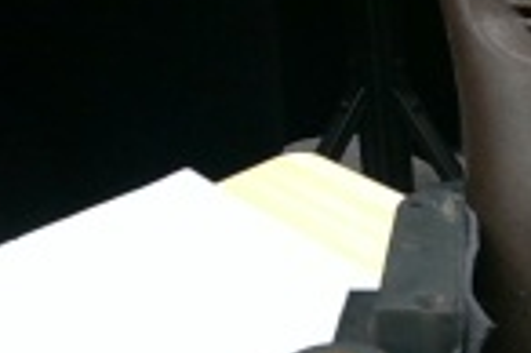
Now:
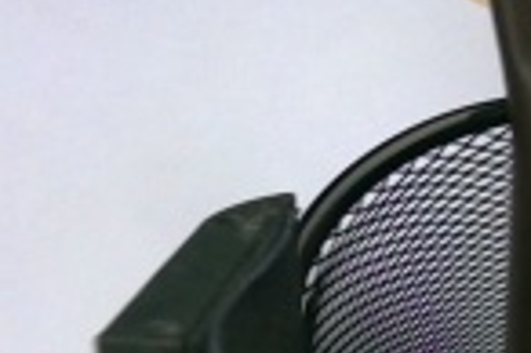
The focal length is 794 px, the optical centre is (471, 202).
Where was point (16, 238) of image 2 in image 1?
out of view
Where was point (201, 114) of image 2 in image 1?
out of view
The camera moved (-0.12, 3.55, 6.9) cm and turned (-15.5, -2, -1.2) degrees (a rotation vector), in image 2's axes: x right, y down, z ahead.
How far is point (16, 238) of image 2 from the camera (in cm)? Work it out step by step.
Same point in image 1: out of view, so can't triangulate
Estimated depth ≈ 25.9 cm
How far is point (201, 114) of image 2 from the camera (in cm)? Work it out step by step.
Same point in image 1: out of view, so can't triangulate
Estimated depth ≈ 29.9 cm
